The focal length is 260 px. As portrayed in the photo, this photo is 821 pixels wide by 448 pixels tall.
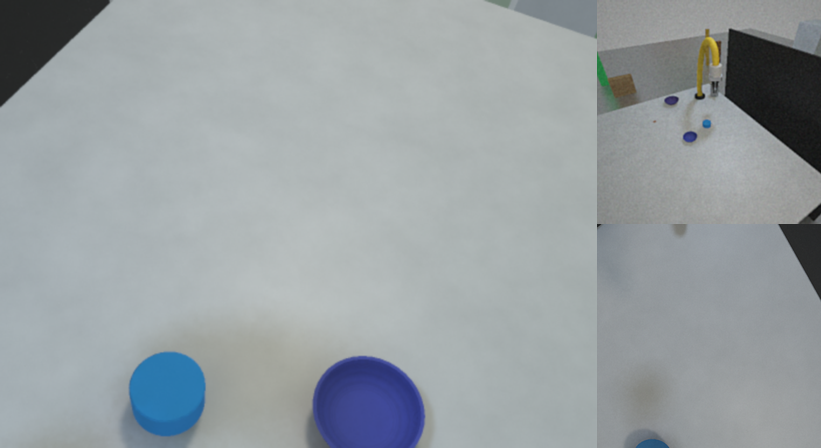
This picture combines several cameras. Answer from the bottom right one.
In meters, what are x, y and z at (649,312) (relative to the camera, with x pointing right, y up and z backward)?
(-0.077, 0.030, -0.333)

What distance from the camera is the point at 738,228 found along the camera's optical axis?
323 millimetres

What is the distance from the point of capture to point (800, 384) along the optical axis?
367 mm

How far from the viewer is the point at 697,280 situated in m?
0.330

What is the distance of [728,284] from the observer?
33.5 cm

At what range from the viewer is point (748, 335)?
1.143 ft

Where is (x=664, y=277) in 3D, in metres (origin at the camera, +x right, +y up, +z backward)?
(-0.055, 0.074, -0.327)

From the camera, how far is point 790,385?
366mm

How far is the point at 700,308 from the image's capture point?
0.337 metres

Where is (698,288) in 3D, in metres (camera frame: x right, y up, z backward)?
(-0.014, 0.060, -0.332)

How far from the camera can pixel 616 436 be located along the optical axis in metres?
0.360

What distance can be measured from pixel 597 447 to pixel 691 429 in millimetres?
137

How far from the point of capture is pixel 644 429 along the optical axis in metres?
0.361
